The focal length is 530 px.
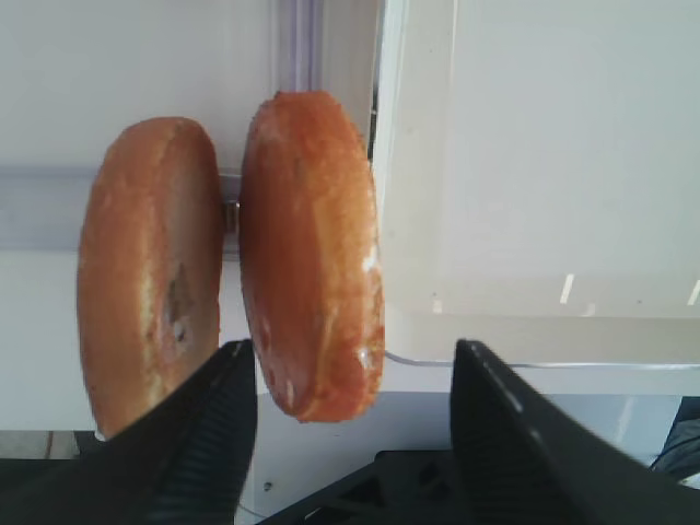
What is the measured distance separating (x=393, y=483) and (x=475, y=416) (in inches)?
16.11

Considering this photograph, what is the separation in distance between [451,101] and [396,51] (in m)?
0.028

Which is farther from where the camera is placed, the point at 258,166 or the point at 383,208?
the point at 383,208

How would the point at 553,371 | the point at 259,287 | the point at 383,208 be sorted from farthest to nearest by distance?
the point at 553,371, the point at 383,208, the point at 259,287

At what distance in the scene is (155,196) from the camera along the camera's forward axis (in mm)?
126

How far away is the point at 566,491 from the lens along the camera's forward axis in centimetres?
6.4

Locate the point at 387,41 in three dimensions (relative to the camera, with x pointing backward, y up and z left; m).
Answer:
(-0.186, 0.068, -0.013)

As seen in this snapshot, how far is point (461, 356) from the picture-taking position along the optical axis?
109mm

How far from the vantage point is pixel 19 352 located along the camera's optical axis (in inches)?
9.24

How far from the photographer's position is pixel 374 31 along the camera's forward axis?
0.185 metres

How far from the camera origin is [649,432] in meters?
0.566

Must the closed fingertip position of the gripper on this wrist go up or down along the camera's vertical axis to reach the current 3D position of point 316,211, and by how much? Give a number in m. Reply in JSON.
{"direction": "up", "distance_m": 0.034}

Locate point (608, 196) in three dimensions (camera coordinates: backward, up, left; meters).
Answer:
(-0.220, 0.017, -0.105)

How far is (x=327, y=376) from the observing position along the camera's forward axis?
0.133 meters

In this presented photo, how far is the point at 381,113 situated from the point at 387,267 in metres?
0.066

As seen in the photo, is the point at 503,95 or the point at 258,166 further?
the point at 503,95

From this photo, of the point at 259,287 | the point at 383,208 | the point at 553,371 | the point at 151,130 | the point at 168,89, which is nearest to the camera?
the point at 151,130

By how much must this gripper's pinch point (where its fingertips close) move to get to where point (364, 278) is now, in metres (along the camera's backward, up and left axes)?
(-0.004, 0.019, -0.002)

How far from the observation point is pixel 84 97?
0.194m

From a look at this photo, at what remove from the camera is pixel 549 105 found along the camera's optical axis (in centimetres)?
20.4

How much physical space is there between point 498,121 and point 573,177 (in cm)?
4.0

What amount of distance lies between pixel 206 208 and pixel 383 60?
8.0 centimetres

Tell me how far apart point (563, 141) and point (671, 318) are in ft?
0.340

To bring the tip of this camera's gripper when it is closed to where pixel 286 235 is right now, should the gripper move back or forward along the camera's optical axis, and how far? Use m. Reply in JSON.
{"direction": "forward", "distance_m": 0.018}

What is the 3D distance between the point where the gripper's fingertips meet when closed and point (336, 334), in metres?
0.009

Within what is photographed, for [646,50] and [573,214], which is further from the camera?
[573,214]

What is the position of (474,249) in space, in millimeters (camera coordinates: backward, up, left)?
(-228, -5, -52)
